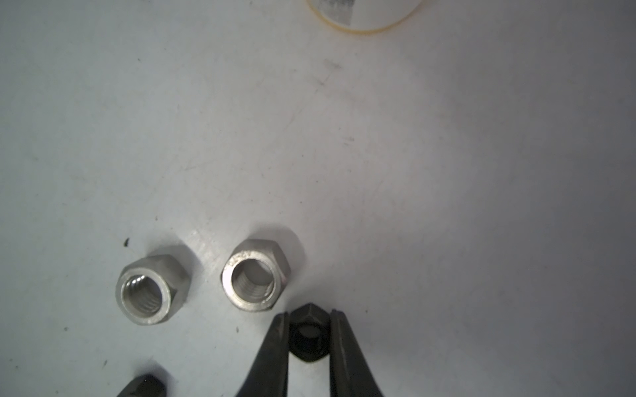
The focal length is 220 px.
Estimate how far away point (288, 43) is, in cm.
8.5
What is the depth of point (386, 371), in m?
0.096
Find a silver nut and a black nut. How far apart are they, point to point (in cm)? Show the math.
Silver nut: at (257, 270), depth ≈ 9.4 cm
Black nut: at (310, 320), depth ≈ 8.8 cm
Offset in the image plane ≈ 2.8 cm
Depth offset = 9.4 - 8.8 = 0.6 cm
Straight-line distance = √(offset in the image plane² + depth offset²) = √(2.8² + 0.6²) = 2.9 cm
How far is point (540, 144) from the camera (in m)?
0.084
